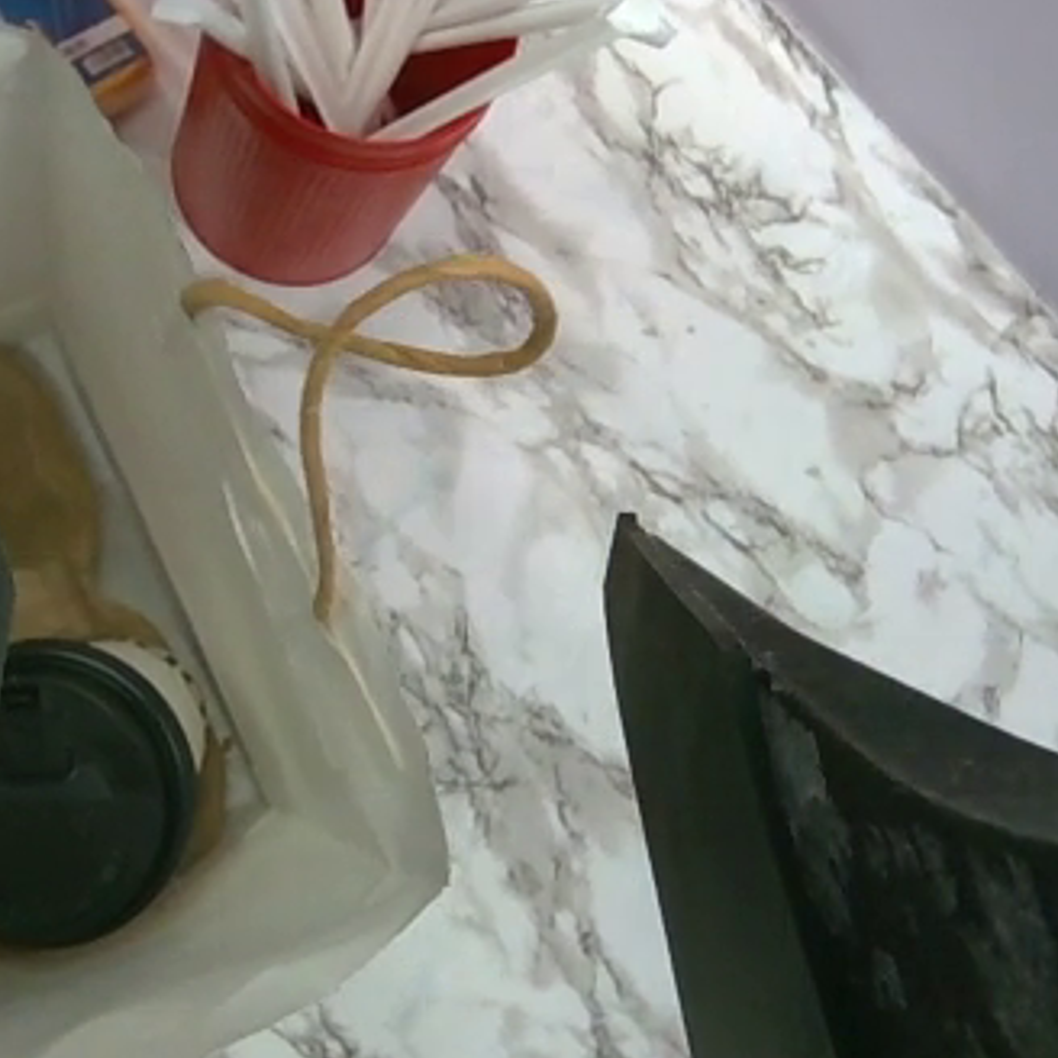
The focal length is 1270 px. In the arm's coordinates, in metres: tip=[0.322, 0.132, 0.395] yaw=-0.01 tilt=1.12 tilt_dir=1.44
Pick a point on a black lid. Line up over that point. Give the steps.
Black lid: pixel (85, 808)
Going straight down, the gripper lands at: (146, 657)
Error right in the picture ≈ -0.019 m
Error up in the picture ≈ -0.044 m
Picture right, in the arm's axes = (cos(yaw), sin(yaw)) = (cos(-0.01), sin(-0.01)) = (1.000, -0.010)
Picture up, in the arm's axes = (-sin(yaw), cos(yaw)) = (0.010, 1.000)
Move = error right · picture right + error up · picture up = -0.019 · (1.000, -0.010) + (-0.044) · (0.010, 1.000) = (-0.019, -0.044) m
Goal = tip + move = (0.322, 0.132) + (-0.019, -0.044) = (0.303, 0.088) m
Length of the move = √((-0.019)² + (-0.044)²) = 0.048 m
Lined up already (within 0.02 m)? 0.048 ≥ 0.02, so no
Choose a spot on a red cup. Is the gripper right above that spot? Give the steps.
Red cup: pixel (288, 198)
Going straight down, the gripper lands at: (146, 657)
Error right in the picture ≈ 0.049 m
Error up in the picture ≈ 0.169 m
Picture right, in the arm's axes = (cos(yaw), sin(yaw)) = (cos(-0.01), sin(-0.01)) = (1.000, -0.010)
Picture up, in the arm's axes = (-sin(yaw), cos(yaw)) = (0.010, 1.000)
Move = error right · picture right + error up · picture up = 0.049 · (1.000, -0.010) + 0.169 · (0.010, 1.000) = (0.051, 0.169) m
Goal = tip + move = (0.322, 0.132) + (0.051, 0.169) = (0.373, 0.301) m
Length of the move = √(0.051² + 0.169²) = 0.177 m
Lined up (within 0.02 m)? 0.177 ≥ 0.02, so no
